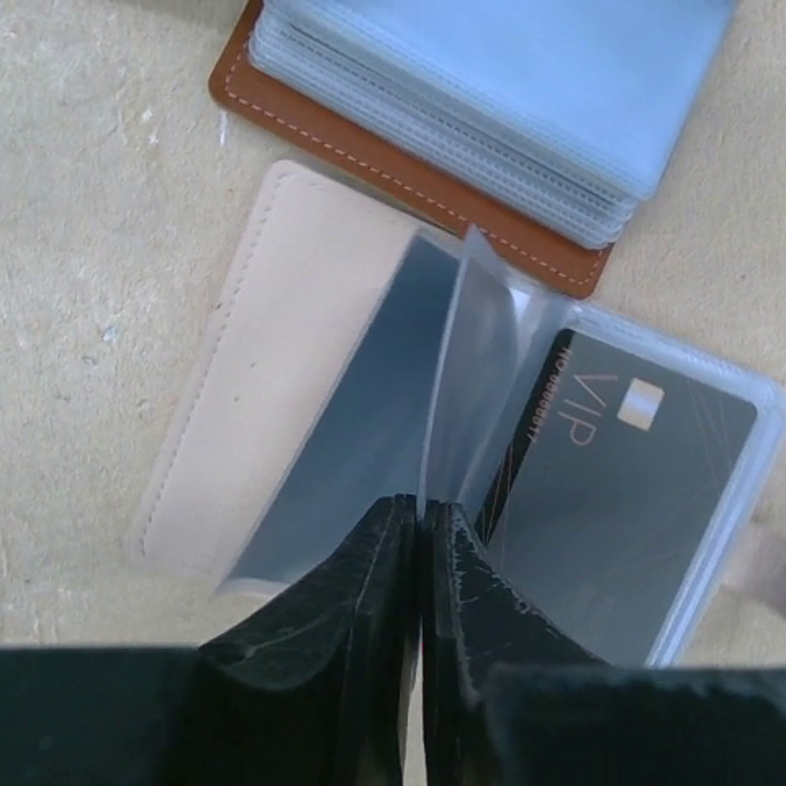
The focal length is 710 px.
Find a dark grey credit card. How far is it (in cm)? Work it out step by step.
Position in the image: (627, 442)
Edge pixels: (507, 454), (699, 540)
Size in the image = sqrt((699 - 507)^2 + (540 - 454)^2) = 210 px
Actual size ≈ 5.4 cm
Depth = focal length * actual size / size in the image = 710 * 5.4 / 210 = 18.3 cm
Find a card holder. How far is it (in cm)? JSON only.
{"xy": [575, 426], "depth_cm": 17.7}
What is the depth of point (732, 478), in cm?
17.9
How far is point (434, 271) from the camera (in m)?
0.181
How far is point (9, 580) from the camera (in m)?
0.176
